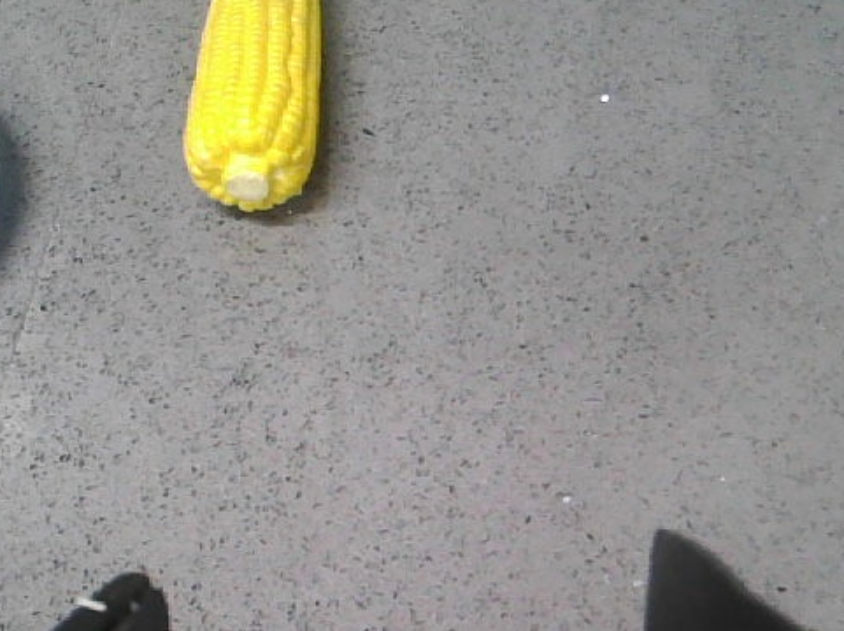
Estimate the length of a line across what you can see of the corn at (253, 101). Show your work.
Actual size: about 4.9 cm
Opposite edges: (189, 99), (317, 103)
Size in pixels = sqrt((317 - 189)^2 + (103 - 99)^2) = 128 px
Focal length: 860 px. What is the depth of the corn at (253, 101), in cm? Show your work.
Depth = focal length * actual size / size in pixels = 860 * 4.9 / 128 = 32.9 cm
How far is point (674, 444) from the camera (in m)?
0.298
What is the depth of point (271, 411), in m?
0.305
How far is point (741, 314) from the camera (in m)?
0.326
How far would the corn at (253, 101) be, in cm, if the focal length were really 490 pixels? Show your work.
Depth = focal length * actual size / size in pixels = 490 * 4.9 / 128 = 18.8 cm
